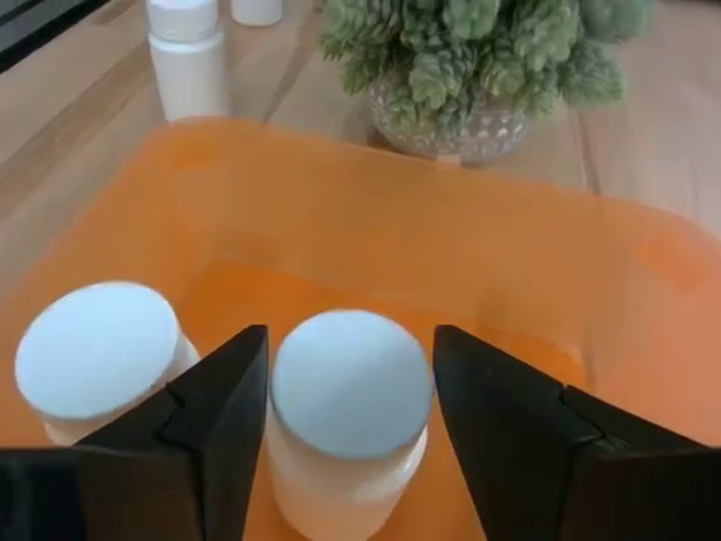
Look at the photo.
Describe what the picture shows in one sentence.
A black gripper is positioned around a white capped bottle in an orange bin that holds another white bottle, while more white bottles and a potted green plant sit on a wooden surface beyond it.
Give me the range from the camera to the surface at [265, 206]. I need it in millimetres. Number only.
194
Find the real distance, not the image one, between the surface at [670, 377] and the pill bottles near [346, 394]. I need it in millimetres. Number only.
139
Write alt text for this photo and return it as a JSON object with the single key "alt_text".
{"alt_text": "Black gripper fingers on either side of a white bottle in an orange bin, with another white bottle beside it and a potted succulent on the wooden surface behind."}
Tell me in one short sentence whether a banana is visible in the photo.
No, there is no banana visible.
